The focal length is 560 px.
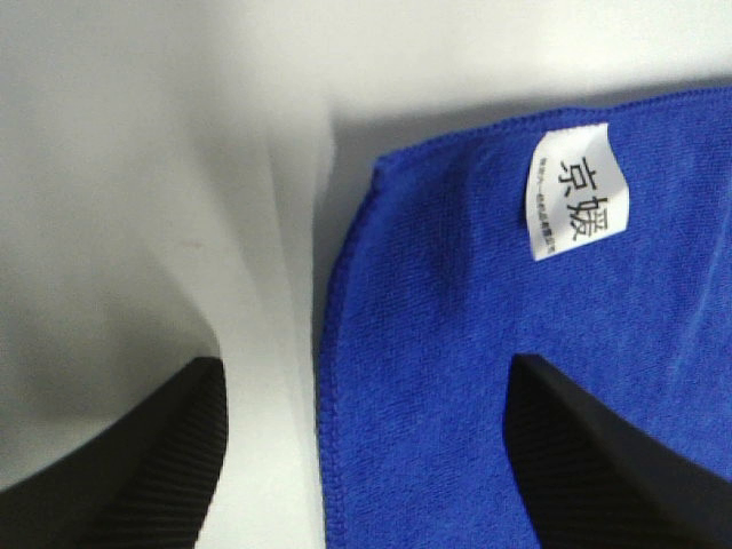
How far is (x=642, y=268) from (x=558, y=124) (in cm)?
7.1

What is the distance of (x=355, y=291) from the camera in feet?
0.432

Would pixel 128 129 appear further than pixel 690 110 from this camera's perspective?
No

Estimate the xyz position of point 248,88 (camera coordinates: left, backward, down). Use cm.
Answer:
(2.2, -10.7, -3.0)

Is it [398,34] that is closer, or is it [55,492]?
[55,492]

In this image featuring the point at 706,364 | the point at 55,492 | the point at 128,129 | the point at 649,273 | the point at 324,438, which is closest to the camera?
the point at 55,492

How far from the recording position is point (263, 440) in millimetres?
137

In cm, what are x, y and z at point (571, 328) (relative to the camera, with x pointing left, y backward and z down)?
(-6.4, -17.4, 2.4)

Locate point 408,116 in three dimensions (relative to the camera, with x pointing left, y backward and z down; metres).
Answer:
(-0.010, -0.125, -0.029)

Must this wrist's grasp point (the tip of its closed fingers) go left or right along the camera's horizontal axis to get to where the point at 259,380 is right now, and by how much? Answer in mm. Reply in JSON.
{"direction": "left", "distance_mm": 24}

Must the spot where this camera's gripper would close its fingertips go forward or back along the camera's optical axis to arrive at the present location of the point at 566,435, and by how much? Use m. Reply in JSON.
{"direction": "back", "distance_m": 0.030}

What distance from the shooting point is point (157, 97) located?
10.0cm

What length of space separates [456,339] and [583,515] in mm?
70

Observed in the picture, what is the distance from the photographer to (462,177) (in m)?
0.133

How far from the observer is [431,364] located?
0.497 ft

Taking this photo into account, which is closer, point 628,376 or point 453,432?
point 453,432

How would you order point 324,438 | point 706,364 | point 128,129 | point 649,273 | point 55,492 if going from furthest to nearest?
point 706,364, point 649,273, point 324,438, point 128,129, point 55,492

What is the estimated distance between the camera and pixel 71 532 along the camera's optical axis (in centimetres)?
6.1

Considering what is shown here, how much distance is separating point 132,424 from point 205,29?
0.067 m

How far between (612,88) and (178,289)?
0.392 feet

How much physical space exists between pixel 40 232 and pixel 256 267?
0.040 m

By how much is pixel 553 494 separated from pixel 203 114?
9.1cm

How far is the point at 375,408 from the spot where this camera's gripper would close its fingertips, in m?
0.029

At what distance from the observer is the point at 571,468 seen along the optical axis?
89 mm

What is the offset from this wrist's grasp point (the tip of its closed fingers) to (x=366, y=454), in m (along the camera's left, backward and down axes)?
(-0.001, -0.032, 0.023)

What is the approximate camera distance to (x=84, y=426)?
11.5 centimetres

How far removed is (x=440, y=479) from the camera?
0.556ft
